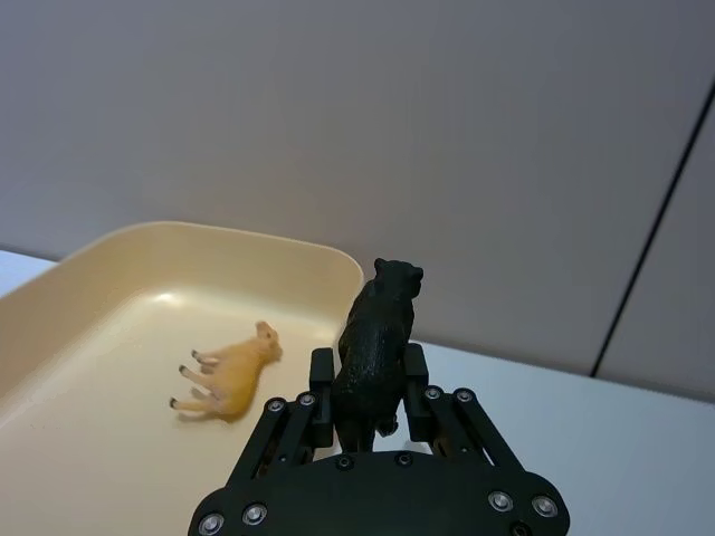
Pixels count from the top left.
Which is farther from the spot the photo was taken from, the spot at column 434, row 198 or the black toy at pixel column 377, row 341?
Answer:
the spot at column 434, row 198
What's the range from the camera to the spot at column 632, row 106? Report lengths in cm.
Answer:
roughly 26 cm
Range to the spot at column 113, row 213? Report lengths in cm.
Answer:
roughly 45 cm
Guess how far the spot at column 198, row 84 is from the lens. Report lengths in cm.
Answer:
roughly 34 cm
Would you say the spot at column 161, row 257 is behind the spot at column 170, row 369, depth-wise, from the camera's view? Write 1 for yes and 0 for no.
Answer:
1
distance from camera to the spot at column 364, row 398? Report lengths in cm.
Answer:
roughly 15 cm
Estimate the true distance between the spot at column 198, row 84 and the black toy at pixel column 377, row 341. Report lengths in cm.
Answer:
roughly 28 cm
Not the pixel distance, the real one: how far is the spot at column 161, row 257 from the spot at column 364, row 398? Report lengths in cm.
Answer:
roughly 35 cm
